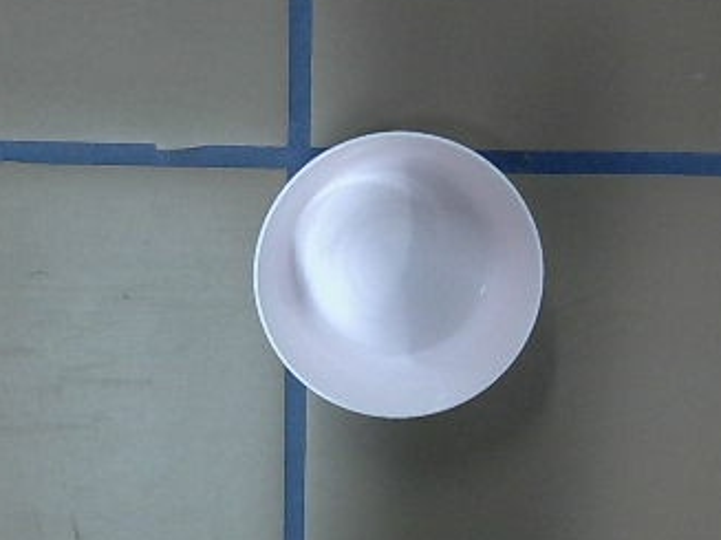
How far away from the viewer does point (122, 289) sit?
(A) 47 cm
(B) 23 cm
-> A
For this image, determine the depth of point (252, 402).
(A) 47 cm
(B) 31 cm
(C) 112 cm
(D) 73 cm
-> A
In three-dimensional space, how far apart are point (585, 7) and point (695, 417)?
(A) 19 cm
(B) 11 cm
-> A
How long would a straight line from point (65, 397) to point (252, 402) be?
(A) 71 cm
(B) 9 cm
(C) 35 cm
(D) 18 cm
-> B
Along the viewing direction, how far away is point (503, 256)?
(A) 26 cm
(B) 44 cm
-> B
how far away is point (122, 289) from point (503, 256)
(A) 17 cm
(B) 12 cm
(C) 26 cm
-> A
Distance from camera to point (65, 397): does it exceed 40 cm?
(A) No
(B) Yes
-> B
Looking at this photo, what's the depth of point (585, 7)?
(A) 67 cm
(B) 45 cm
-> B
